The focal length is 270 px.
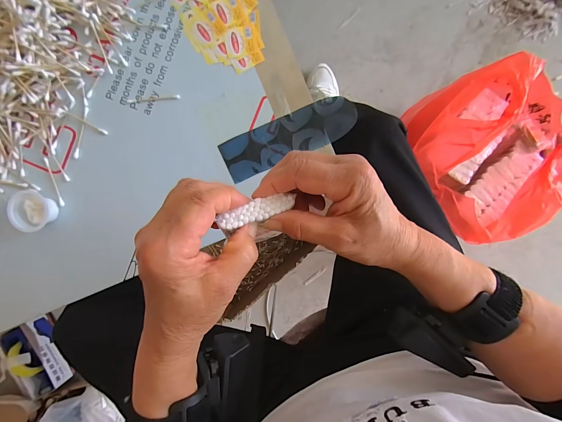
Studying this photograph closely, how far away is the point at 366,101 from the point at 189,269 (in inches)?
32.50

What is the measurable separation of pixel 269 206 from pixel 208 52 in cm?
29.4

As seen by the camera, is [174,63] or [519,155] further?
[519,155]

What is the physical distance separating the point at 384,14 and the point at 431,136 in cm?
50.1

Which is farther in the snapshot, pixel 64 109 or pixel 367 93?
pixel 367 93

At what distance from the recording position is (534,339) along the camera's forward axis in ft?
0.646

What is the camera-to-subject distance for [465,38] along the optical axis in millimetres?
820

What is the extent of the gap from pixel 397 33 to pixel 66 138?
35.04 inches

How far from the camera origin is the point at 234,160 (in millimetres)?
385

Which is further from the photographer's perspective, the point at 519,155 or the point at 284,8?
the point at 284,8

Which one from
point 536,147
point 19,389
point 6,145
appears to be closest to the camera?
point 6,145

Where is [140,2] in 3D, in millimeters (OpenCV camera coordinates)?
(-195, -288, 379)

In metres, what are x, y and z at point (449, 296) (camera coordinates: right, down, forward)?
(0.128, 0.065, 0.207)

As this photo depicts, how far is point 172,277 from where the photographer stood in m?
0.162

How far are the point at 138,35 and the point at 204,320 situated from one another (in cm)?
40.0

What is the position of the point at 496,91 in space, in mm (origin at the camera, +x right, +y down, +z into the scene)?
(478, -265, 607)

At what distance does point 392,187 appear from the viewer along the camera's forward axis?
34.8cm

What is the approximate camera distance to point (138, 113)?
38.2cm

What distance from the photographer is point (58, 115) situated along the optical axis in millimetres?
376

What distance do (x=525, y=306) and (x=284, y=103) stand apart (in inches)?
13.16

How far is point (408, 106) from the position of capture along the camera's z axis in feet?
2.675

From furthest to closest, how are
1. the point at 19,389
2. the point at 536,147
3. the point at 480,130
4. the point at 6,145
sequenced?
the point at 19,389
the point at 536,147
the point at 480,130
the point at 6,145

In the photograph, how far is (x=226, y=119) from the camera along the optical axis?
384mm
